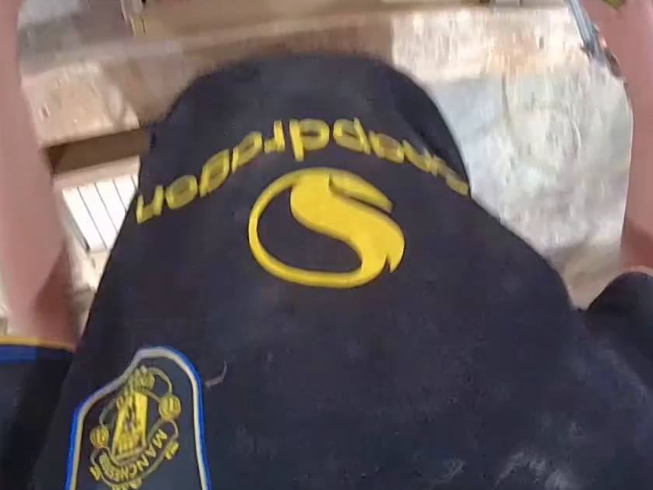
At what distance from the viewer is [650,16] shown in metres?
0.368

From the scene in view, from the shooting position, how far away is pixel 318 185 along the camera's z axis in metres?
0.246

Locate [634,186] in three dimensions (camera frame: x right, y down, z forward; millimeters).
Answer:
(313, -51, 413)

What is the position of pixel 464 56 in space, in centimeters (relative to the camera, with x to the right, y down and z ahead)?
(18.1, -24.3, 57.2)

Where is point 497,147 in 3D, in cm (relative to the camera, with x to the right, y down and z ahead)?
(65.4, -36.3, 172.9)

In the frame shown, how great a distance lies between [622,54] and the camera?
1.309ft

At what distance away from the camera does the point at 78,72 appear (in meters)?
0.489

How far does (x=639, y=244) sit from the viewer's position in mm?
406

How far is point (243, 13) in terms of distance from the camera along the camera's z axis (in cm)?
49.9

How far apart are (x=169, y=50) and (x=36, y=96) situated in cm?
18.8

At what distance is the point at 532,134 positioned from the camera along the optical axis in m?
1.713

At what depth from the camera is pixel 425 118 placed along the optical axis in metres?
0.419

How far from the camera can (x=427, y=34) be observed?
1.777 feet
